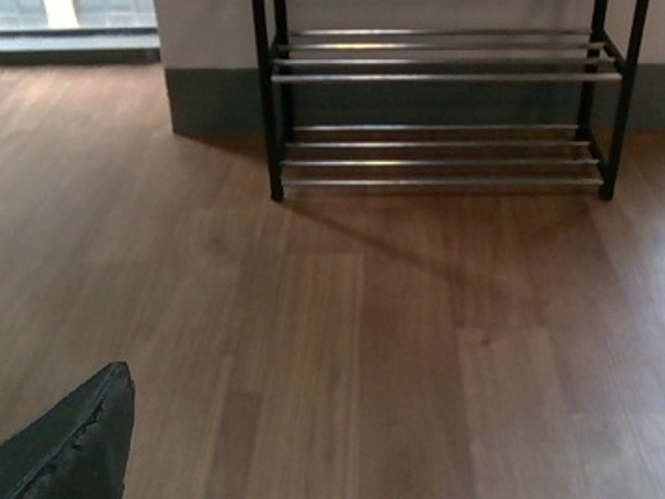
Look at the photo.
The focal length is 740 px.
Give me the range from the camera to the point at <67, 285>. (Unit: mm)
The camera is 947 millimeters from the point at <67, 285>.
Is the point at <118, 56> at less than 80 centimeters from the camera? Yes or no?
no
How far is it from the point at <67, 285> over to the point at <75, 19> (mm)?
They're about 954 millimeters apart.
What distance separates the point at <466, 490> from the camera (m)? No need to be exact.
Approximately 0.67 meters.
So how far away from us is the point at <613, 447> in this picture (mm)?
About 693 millimeters from the camera.
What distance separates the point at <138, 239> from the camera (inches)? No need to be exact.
Depth: 41 inches.
